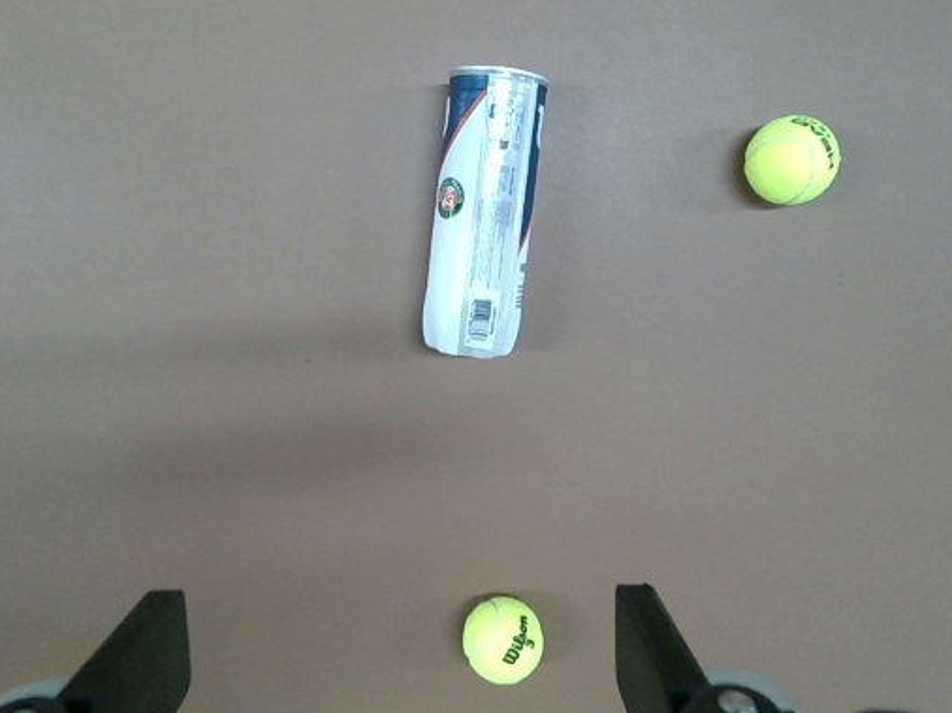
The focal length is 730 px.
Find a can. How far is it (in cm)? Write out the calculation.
Pixel: (493, 104)
Endpoints: (467, 354), (500, 66)
Size in pixels = √((500 - 467)² + (354 - 66)²) = 290 px
Real size ≈ 20.5 cm
Depth = focal length × real size / size in pixels = 730 × 20.5 / 290 = 51.6 cm
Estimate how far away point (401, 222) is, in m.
0.595
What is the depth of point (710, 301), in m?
0.604
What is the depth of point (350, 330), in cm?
60.8
